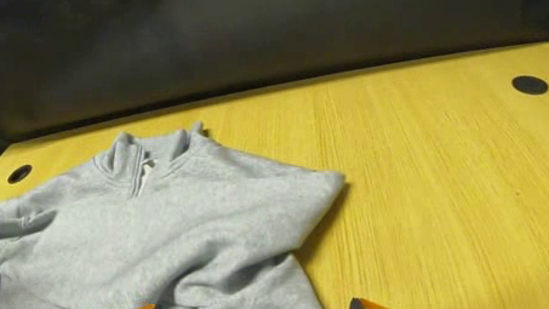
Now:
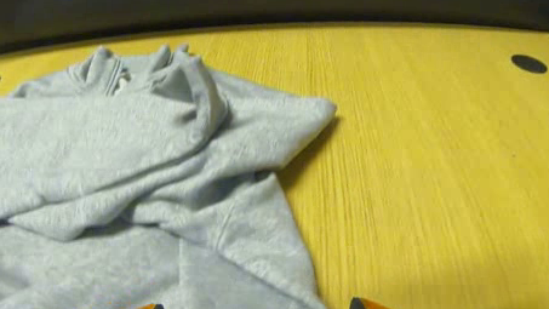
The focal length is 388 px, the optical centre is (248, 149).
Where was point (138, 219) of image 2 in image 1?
[180, 303]
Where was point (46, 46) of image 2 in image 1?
[70, 130]
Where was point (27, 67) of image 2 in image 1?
[55, 155]
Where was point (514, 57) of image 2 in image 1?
[514, 80]
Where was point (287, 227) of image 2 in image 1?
[308, 300]
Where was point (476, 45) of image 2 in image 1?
[477, 74]
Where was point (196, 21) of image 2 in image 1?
[210, 91]
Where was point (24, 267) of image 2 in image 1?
out of view
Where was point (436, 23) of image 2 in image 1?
[436, 55]
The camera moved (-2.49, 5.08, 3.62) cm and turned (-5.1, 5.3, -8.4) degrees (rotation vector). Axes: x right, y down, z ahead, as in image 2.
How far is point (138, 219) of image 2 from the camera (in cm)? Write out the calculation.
Same point in image 1: (180, 303)
Lens distortion: too large to triangulate
Depth by eye ~ 28.6 cm
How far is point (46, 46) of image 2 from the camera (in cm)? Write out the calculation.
Same point in image 1: (70, 130)
Lens distortion: too large to triangulate
Depth by eye ~ 66.7 cm
